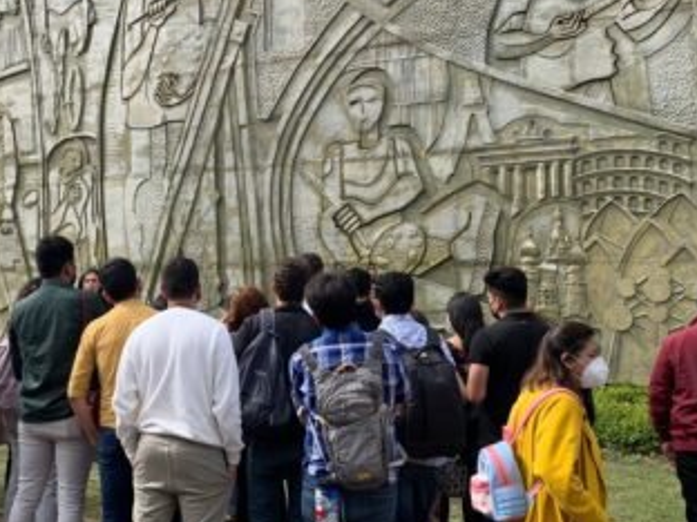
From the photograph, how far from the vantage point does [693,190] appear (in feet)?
30.9

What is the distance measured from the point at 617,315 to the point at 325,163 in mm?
3484

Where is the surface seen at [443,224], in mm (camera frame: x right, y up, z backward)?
(972, 382, -10353)

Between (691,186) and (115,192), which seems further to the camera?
(115,192)

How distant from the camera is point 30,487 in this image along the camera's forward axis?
4936mm

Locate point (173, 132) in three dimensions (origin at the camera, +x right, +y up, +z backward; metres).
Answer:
(-2.16, 1.58, -11.87)

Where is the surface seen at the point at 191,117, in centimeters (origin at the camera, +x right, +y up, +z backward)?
(-190, 174, -1168)

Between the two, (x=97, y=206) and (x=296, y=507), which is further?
(x=97, y=206)

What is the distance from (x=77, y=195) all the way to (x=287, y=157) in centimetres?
325

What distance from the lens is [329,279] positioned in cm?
394

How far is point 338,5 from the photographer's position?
1096cm

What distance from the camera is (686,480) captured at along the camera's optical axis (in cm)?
512

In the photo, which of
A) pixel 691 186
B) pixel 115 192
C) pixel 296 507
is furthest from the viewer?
pixel 115 192

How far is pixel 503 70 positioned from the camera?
10.2 metres

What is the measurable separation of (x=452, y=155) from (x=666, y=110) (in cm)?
206

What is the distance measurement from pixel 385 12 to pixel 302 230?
8.34 ft

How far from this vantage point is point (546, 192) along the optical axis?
9.97 metres

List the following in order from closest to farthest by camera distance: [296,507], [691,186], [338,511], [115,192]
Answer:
[338,511], [296,507], [691,186], [115,192]

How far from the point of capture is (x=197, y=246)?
38.2 feet

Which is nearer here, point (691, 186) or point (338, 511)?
point (338, 511)

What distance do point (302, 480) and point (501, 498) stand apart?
1036 mm

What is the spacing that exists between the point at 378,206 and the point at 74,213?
4.41 meters

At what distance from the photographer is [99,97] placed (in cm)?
1250
